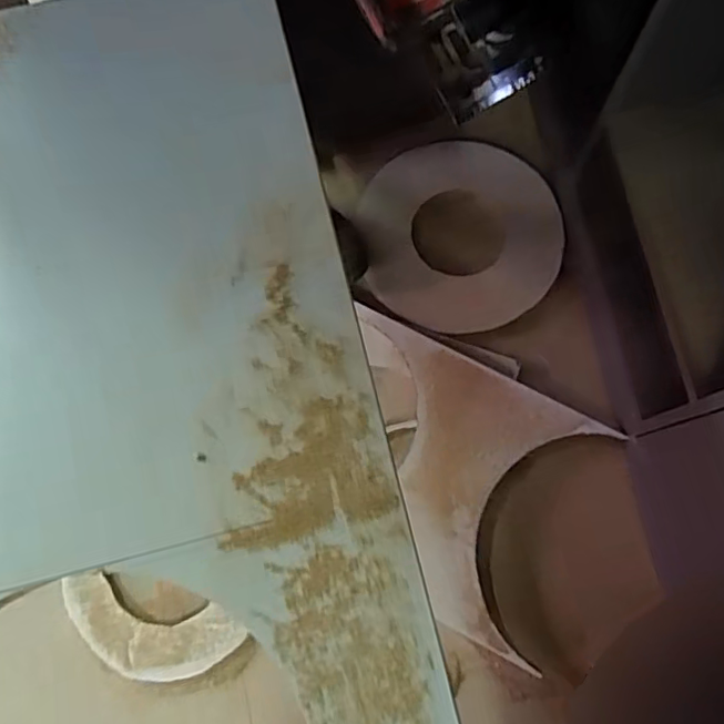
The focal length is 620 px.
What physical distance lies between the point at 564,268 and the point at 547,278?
3.5 cm

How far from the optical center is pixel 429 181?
3.901 ft

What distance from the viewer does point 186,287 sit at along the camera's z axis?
11.82 inches

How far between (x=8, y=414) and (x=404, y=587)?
0.638 feet

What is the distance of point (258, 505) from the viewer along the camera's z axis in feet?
0.906

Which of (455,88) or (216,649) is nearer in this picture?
(455,88)

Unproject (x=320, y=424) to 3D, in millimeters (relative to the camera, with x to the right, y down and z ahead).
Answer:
(-18, 28, 282)

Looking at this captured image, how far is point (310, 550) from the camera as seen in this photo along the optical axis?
27.0 cm

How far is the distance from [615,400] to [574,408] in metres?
0.066

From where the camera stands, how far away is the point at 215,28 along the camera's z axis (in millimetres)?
321

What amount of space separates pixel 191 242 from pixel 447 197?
94.8 centimetres

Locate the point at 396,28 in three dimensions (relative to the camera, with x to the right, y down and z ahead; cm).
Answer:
(2.8, -26.5, 48.7)

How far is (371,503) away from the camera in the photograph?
0.273 metres

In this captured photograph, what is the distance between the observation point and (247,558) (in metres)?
0.272

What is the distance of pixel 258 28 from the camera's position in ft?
1.071

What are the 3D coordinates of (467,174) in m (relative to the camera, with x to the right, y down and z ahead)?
(0.203, -0.358, 1.173)

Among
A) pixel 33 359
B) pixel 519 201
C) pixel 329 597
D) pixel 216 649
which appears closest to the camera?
pixel 329 597

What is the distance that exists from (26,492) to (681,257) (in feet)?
2.460

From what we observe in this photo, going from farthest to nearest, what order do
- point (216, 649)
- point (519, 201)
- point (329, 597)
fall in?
point (519, 201), point (216, 649), point (329, 597)

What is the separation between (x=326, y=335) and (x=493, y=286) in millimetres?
902

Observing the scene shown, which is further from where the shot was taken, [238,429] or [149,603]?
[149,603]

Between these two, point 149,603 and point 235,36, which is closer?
point 235,36

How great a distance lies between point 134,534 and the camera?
0.912 feet
